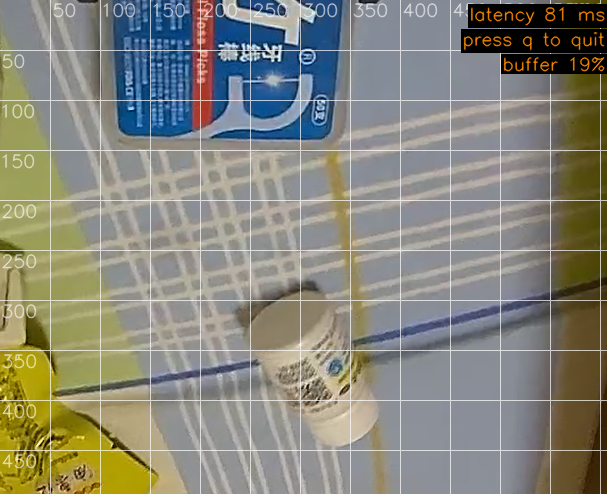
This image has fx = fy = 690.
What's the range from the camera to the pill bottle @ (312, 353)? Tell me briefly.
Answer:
Looks like 19 cm.
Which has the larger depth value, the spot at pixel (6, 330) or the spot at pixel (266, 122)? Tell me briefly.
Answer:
the spot at pixel (6, 330)
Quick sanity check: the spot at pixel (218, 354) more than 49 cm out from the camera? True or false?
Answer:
False.
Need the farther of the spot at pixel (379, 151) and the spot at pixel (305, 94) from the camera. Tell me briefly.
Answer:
The spot at pixel (379, 151) is more distant.
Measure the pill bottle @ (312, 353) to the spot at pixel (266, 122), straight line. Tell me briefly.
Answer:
It comes to 7 cm.
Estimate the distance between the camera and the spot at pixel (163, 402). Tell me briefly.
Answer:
It's about 22 cm away.
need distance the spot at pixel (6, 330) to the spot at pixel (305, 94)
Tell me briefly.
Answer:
Best guess: 10 cm.
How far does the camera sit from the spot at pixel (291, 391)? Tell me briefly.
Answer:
The spot at pixel (291, 391) sits about 20 cm away.
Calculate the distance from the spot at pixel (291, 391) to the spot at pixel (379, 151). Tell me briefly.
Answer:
~7 cm
